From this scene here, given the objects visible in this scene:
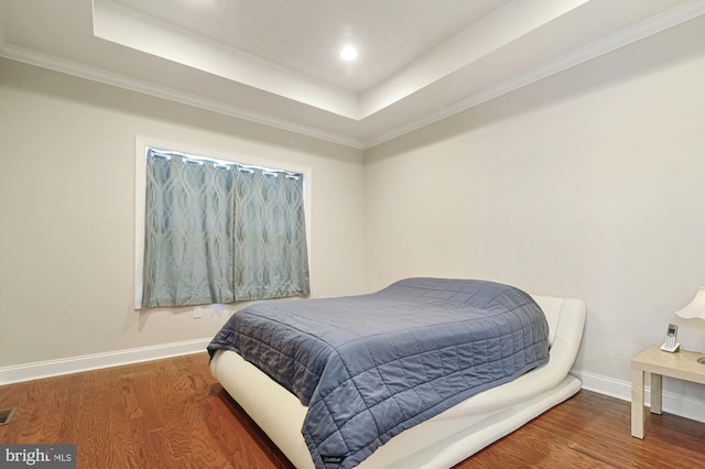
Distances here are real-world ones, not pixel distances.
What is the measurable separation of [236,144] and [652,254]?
375cm

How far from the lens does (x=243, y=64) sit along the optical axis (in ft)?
10.0

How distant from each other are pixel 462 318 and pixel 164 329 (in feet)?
9.01

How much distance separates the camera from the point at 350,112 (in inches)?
150

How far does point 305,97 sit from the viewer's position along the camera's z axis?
3.44 meters

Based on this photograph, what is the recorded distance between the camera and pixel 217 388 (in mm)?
2412

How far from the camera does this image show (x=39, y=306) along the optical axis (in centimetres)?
260

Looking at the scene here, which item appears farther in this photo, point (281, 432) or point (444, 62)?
point (444, 62)

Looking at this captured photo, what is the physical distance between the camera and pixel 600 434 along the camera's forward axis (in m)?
1.81

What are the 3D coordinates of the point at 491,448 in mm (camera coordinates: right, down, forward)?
(714, 1097, 1671)

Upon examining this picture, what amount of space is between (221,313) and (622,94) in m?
3.97

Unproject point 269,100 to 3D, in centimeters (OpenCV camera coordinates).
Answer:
(-86, -138, 337)

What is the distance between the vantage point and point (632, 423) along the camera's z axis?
1792 mm

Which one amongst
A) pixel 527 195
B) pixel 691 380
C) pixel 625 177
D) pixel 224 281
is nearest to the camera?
pixel 691 380

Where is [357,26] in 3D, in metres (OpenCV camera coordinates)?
(0.04, -1.70, 2.68)

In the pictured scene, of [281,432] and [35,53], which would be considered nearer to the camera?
[281,432]

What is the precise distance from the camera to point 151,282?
3039mm

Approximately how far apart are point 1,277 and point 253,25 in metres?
2.77

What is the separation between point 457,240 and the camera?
11.1ft

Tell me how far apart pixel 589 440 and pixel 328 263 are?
3.07 m

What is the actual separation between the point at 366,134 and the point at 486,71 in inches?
72.6

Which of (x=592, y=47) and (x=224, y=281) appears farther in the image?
(x=224, y=281)

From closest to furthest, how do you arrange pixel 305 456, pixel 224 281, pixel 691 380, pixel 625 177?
pixel 305 456 → pixel 691 380 → pixel 625 177 → pixel 224 281
